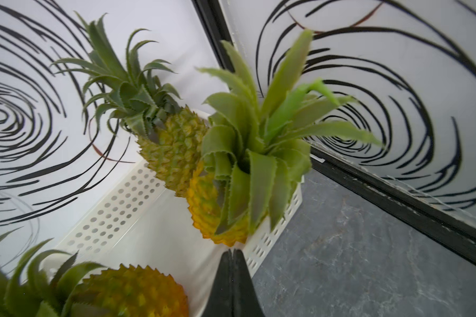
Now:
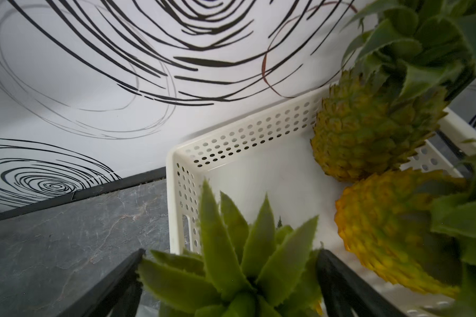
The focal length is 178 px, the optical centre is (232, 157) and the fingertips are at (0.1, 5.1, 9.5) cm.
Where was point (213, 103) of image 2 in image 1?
[76, 197]
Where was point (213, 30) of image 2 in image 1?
[30, 149]
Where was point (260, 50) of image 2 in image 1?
[85, 144]
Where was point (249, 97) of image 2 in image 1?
[107, 176]
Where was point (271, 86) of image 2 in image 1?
[119, 160]
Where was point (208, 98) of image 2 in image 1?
[67, 196]
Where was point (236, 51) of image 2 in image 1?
[64, 153]
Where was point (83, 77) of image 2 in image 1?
out of view
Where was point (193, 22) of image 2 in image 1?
[8, 152]
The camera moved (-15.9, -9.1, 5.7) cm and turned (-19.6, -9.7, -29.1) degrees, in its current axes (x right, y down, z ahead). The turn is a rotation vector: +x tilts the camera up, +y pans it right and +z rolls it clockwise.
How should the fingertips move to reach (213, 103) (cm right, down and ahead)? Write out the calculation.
In image 1: (76, 197)
Lens distortion: small
Corrected for the turn = (76, 197) rotated by (19.6, 9.7, 29.1) degrees = (131, 69)
Parallax in x = 131 - 213 = -82 px
Pixels from centre = 131 - 232 = -101 px
Depth = (focal length * move right - pixels from centre * move ahead) / parallax = (178 * (-15.9) - (-101) * 5.7) / (-82) = (-2830.2 - (-575.7)) / (-82) = -2254.5 / (-82) = 27.5 cm
Right of the camera ~ -2.8 cm
Down from the camera ~ -7.8 cm
From the fingertips = (right, down, depth) - fingertips = (-2.8, -7.8, 27.5) - (0.1, 5.1, 9.5) = (-2.9, -12.9, 18.0) cm
Between the fingers? no
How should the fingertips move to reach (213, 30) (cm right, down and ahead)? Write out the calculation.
In image 1: (30, 149)
Lens distortion: small
Corrected for the turn = (30, 149) rotated by (19.6, 9.7, 29.1) degrees = (104, -1)
Parallax in x = 104 - 213 = -109 px
Pixels from centre = 104 - 232 = -128 px
Depth = (focal length * move right - pixels from centre * move ahead) / parallax = (178 * (-15.9) - (-128) * 5.7) / (-109) = (-2830.2 - (-729.6)) / (-109) = -2100.6 / (-109) = 19.3 cm
Right of the camera ~ -2.0 cm
Down from the camera ~ -12.9 cm
From the fingertips = (right, down, depth) - fingertips = (-2.0, -12.9, 19.3) - (0.1, 5.1, 9.5) = (-2.1, -18.0, 9.8) cm
Between the fingers? no
